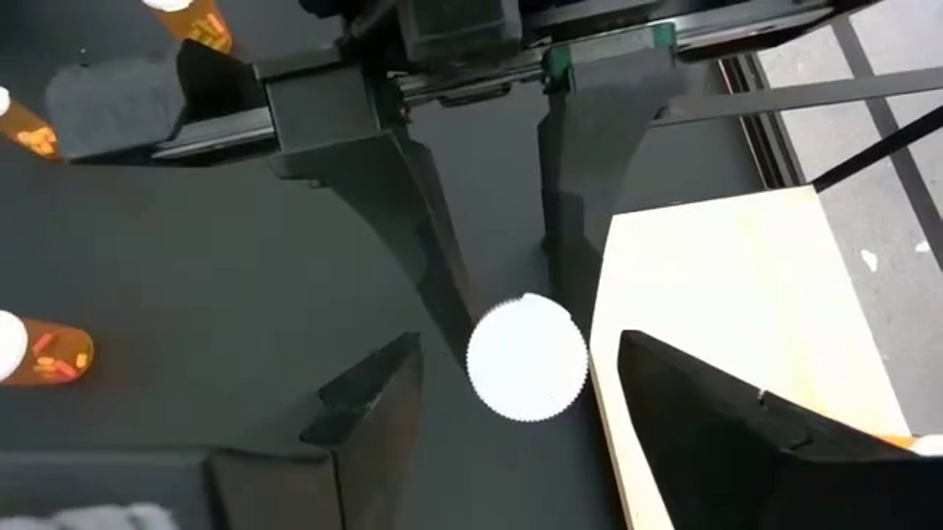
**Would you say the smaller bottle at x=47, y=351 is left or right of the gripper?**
Left.

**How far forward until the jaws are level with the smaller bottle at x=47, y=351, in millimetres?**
157 mm.

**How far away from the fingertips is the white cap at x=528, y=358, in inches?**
0.2 in.

